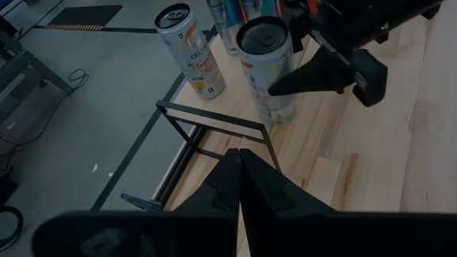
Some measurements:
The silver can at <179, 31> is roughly 51 millimetres across.
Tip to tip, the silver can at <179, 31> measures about 158 millimetres.
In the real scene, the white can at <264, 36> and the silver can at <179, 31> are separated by 127 millimetres, point to point.
